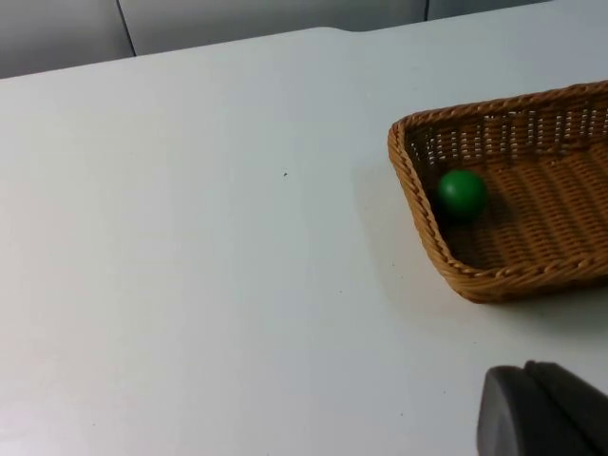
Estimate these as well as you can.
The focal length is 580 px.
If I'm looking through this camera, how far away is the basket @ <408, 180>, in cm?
47.5 centimetres.
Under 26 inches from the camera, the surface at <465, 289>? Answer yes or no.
Yes.
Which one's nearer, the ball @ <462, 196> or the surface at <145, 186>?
The ball @ <462, 196>.
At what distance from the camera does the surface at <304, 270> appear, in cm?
50.2 centimetres.
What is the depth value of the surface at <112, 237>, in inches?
21.4 inches.
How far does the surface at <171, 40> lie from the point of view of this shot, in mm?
797 millimetres.
